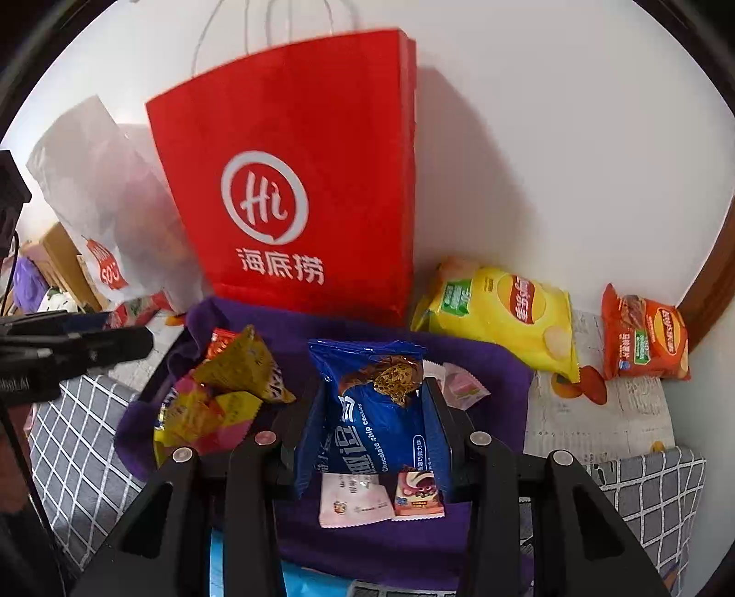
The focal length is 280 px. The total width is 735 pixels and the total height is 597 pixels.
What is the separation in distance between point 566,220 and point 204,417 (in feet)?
1.267

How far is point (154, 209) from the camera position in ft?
0.792

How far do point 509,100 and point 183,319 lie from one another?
0.450 m

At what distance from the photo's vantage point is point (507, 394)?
212mm

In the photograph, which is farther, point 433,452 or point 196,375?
point 196,375

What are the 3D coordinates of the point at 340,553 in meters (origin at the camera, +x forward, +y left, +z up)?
(0.148, 0.024, -0.172)

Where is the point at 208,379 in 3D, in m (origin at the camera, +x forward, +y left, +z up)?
(0.194, 0.131, -0.053)

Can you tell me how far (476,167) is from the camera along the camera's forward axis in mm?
239

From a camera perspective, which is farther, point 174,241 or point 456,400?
point 174,241

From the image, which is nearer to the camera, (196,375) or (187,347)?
(196,375)

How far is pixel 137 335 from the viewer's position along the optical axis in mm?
109

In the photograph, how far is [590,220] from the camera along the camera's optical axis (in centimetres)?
23.5

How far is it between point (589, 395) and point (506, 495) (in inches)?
10.89

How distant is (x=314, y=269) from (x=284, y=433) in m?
0.175

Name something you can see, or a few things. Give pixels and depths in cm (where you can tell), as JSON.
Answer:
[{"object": "yellow chip bag", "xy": [501, 312], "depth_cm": 26.0}, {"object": "blue chocolate chip cookie pack", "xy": [377, 413], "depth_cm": 10.5}, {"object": "orange snack bag", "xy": [643, 335]}, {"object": "checked cloth", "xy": [74, 441]}]

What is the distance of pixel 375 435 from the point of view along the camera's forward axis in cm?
10.3

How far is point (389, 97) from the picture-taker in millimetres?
121

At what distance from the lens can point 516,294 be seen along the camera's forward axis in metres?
0.272
